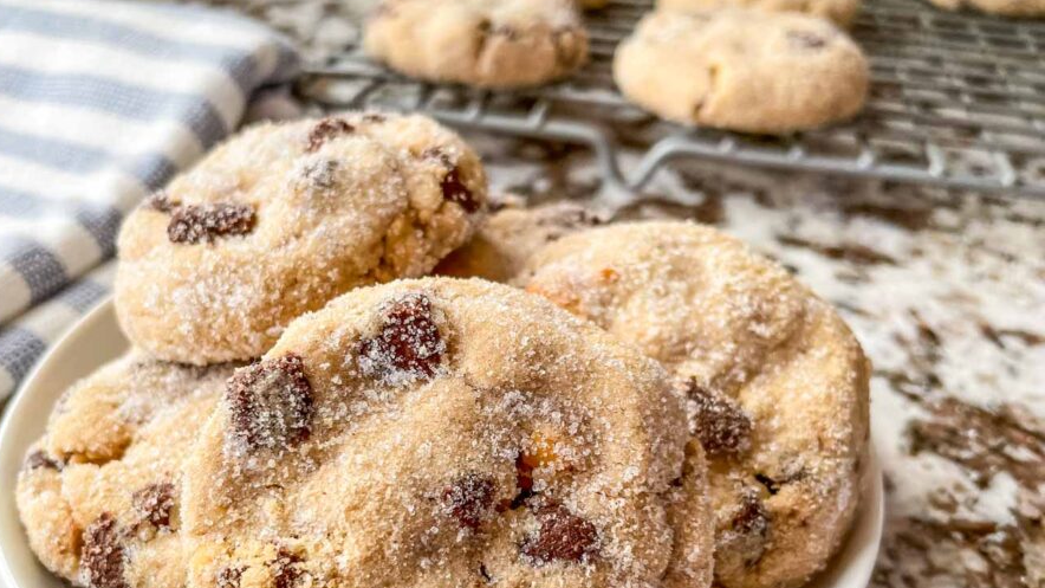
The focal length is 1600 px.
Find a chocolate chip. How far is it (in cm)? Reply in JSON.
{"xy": [271, 404], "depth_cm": 24.1}
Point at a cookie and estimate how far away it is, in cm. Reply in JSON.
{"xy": [453, 522], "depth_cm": 23.6}
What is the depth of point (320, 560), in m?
0.235
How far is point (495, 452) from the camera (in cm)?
23.9
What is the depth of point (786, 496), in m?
0.265
